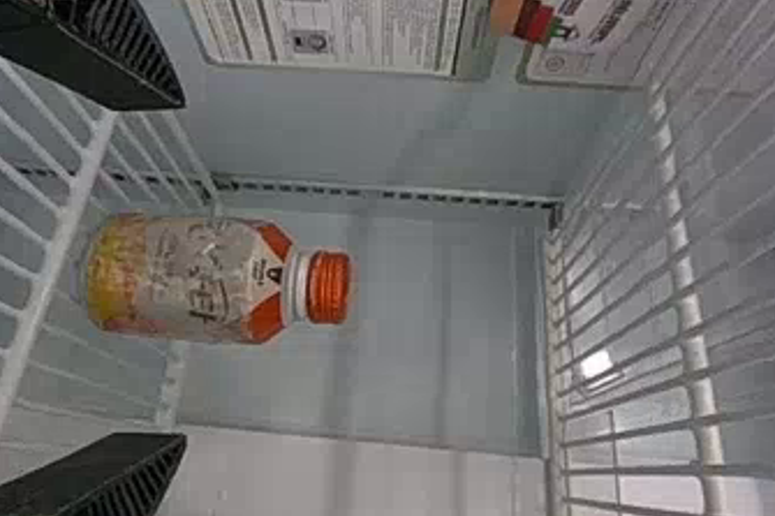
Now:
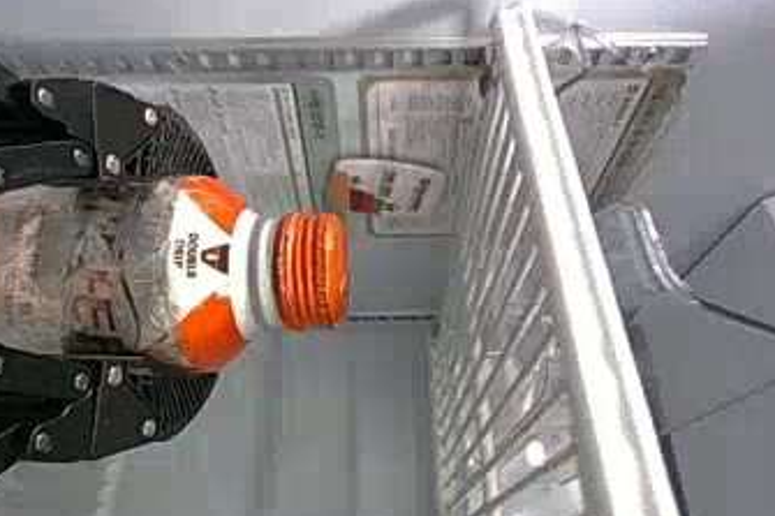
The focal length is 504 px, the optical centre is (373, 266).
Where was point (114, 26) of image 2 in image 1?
out of view
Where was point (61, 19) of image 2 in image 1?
out of view
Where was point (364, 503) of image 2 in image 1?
[459, 403]
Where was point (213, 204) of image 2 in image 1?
moved
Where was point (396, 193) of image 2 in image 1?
[585, 7]
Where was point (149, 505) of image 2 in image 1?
[223, 383]
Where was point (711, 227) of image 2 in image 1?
out of view
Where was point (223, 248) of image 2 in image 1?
moved
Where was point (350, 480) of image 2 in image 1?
[444, 377]
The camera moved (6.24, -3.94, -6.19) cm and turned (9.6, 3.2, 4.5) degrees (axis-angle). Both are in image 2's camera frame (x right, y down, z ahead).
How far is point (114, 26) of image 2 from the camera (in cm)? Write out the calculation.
Match in image 1: out of view, so can't triangulate
Depth ≈ 22.8 cm
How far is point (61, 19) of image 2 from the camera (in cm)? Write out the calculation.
Match in image 1: out of view, so can't triangulate
Depth ≈ 22.5 cm
